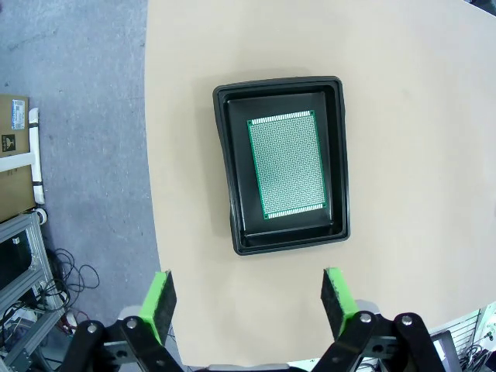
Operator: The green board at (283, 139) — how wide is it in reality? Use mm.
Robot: Somewhere near 80mm.
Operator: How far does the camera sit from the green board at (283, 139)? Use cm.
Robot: About 31.9cm.
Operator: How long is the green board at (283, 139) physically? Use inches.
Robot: Somewhere around 4.6in.
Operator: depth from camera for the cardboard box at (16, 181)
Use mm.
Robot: I'd estimate 1026mm.
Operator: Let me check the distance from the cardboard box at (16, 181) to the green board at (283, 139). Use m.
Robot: Around 1.367m, point to point.
